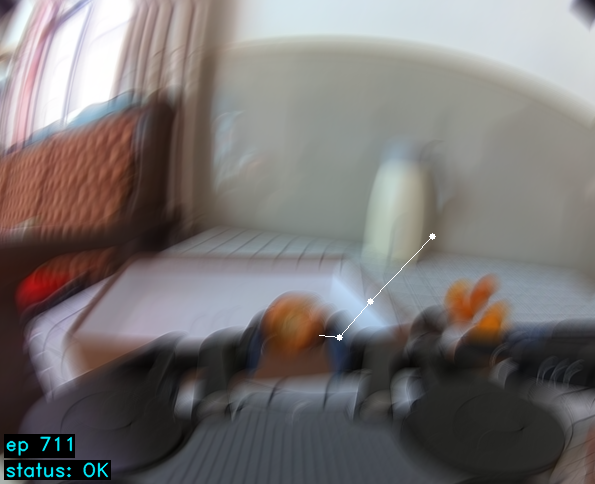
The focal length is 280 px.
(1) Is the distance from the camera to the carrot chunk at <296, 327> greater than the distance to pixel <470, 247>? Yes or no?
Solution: No.
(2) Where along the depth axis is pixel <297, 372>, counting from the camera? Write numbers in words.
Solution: Twenty-three centimetres.
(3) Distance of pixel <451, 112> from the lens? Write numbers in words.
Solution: Fifty-seven centimetres.
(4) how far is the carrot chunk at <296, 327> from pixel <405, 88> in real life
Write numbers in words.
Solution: Seventy centimetres.
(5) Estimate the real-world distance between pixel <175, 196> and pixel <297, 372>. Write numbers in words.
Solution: Sixty-five centimetres.
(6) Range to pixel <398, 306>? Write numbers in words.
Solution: Forty centimetres.
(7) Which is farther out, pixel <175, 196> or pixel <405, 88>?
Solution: Pixel <175, 196>.
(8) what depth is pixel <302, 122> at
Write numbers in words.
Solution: Sixty-five centimetres.
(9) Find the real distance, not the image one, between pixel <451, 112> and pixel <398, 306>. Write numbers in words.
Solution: Fifty-four centimetres.
